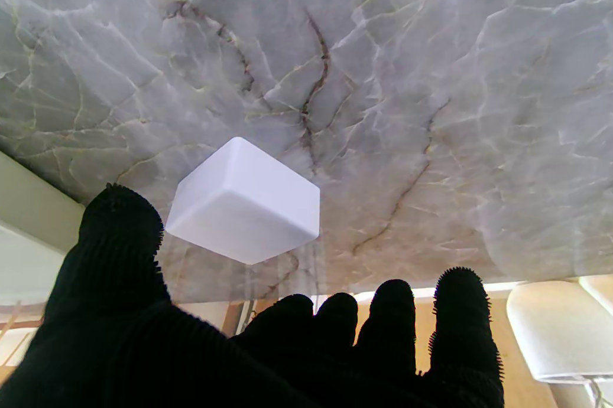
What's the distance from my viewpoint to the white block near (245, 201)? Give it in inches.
5.6in.
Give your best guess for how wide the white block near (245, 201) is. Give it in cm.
7.6cm.
